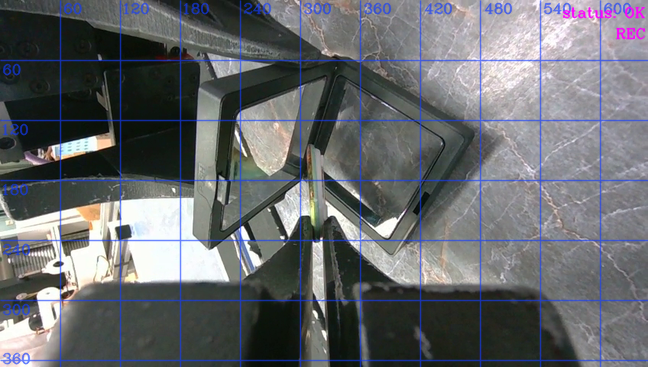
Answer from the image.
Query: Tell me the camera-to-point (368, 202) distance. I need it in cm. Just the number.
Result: 17.6
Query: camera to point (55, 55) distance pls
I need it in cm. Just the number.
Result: 13.1
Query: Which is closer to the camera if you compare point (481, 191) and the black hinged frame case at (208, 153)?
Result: black hinged frame case at (208, 153)
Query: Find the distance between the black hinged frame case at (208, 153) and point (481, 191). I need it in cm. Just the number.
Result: 10.4
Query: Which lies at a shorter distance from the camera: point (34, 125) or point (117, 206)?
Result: point (34, 125)
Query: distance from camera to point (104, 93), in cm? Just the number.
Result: 15.7
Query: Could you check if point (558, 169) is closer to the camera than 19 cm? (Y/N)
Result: Y
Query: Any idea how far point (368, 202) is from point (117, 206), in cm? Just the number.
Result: 74.9
